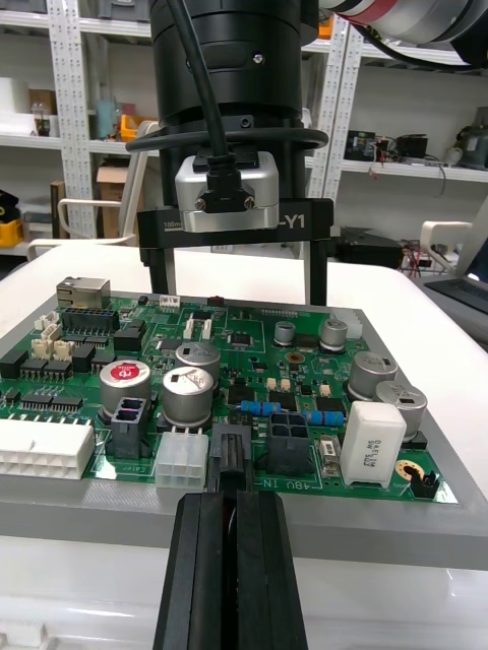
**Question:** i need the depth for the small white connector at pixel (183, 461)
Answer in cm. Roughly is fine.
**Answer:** 12 cm.

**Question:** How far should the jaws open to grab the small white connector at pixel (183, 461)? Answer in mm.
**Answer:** 15 mm.

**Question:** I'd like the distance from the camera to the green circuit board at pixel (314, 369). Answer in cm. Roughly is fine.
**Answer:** 19 cm.

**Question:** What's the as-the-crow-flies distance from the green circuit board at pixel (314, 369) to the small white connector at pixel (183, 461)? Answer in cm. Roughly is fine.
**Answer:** 9 cm.

